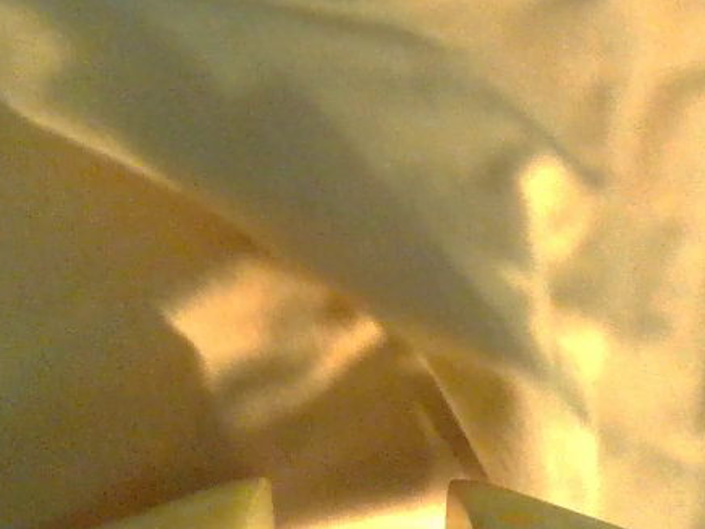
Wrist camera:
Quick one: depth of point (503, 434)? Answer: Approximately 3.9 in.
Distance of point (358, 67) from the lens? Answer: Point (358, 67) sits about 3.7 in away.
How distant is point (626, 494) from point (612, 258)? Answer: Somewhere around 1.7 in.
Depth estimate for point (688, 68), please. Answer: That's 4.4 in.
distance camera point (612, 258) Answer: 4.3 in.
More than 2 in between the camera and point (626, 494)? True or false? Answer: true
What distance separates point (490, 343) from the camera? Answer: Looks like 3.8 in.
